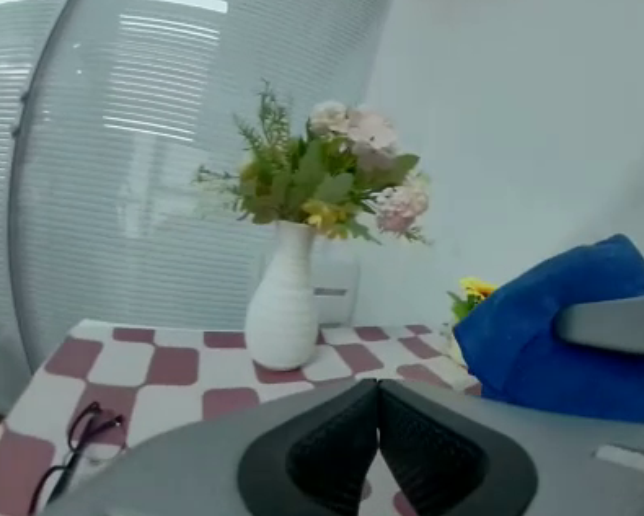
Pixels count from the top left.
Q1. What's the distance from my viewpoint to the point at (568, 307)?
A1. about 0.104 metres

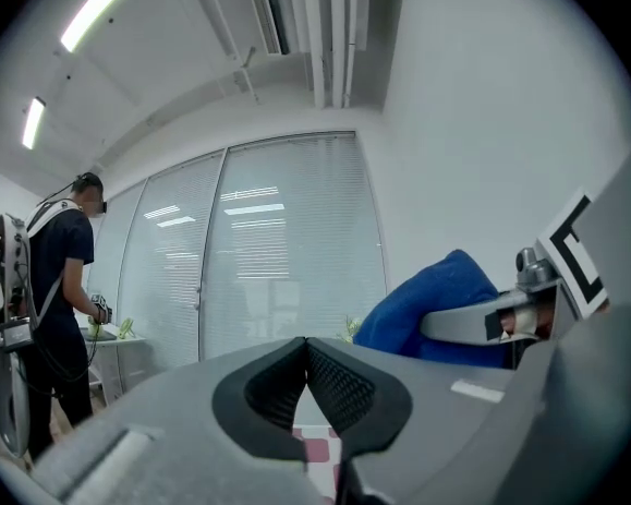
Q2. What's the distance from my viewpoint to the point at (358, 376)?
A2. about 0.060 metres

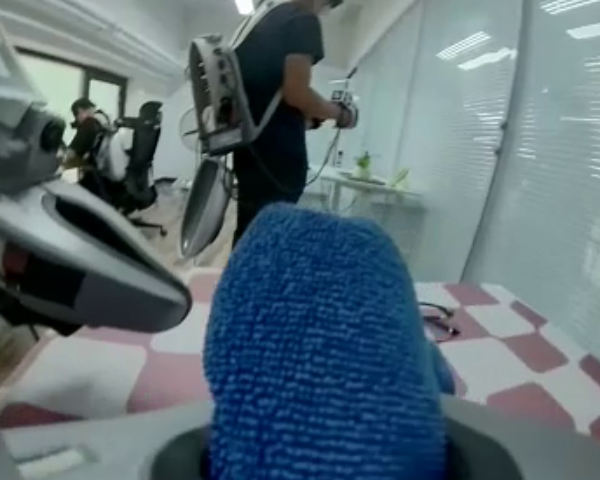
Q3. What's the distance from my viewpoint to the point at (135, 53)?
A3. about 2.760 metres

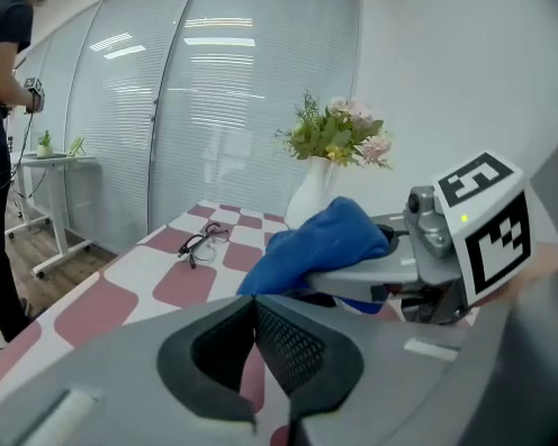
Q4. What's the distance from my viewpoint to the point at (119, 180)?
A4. about 0.838 metres

